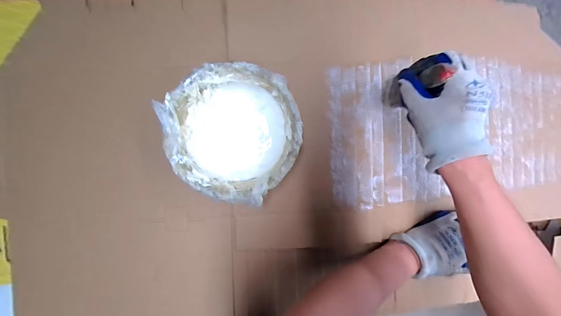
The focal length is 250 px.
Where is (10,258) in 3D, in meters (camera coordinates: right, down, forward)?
(-0.475, 0.177, 0.442)

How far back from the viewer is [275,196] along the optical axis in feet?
1.425

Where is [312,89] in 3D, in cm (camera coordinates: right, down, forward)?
(5.4, -11.4, 42.2)

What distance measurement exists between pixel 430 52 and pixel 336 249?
389 mm

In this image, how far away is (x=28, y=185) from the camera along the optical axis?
1.432ft

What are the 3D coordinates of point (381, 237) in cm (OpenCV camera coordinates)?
(17.7, 14.0, 44.1)

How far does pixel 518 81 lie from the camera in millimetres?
477

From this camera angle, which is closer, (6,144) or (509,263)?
(509,263)

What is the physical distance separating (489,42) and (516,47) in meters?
0.066

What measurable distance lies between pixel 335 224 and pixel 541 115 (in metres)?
0.473

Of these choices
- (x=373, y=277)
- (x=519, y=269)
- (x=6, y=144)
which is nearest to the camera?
(x=519, y=269)

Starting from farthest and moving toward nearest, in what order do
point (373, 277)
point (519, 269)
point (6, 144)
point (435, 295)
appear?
point (435, 295) → point (6, 144) → point (373, 277) → point (519, 269)

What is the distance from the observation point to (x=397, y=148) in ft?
1.439

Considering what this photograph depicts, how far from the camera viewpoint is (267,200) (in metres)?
0.434

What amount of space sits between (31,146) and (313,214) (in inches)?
20.58

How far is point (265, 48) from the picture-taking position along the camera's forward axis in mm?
435

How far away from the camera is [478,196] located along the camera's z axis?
263 millimetres

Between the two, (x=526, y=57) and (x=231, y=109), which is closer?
(x=231, y=109)

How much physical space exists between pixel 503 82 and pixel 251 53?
471mm

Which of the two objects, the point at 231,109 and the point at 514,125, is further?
the point at 514,125

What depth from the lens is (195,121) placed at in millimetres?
394

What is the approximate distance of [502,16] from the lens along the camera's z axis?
0.482 meters

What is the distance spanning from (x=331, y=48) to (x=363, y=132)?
0.512ft
